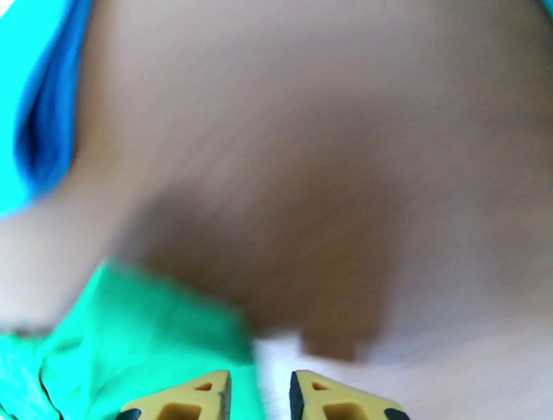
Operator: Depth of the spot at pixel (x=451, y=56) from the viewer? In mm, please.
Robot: Depth: 77 mm.
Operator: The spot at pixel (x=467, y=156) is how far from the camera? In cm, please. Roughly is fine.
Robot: The camera is 8 cm from the spot at pixel (x=467, y=156).
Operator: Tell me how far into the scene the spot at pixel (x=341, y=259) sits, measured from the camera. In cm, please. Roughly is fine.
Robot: It's 10 cm away.
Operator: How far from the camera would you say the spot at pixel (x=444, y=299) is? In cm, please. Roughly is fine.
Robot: 9 cm, roughly.
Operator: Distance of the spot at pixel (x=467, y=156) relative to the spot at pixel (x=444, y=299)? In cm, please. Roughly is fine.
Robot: Somewhere around 5 cm.
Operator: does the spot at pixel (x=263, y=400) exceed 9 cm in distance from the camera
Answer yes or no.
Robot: yes
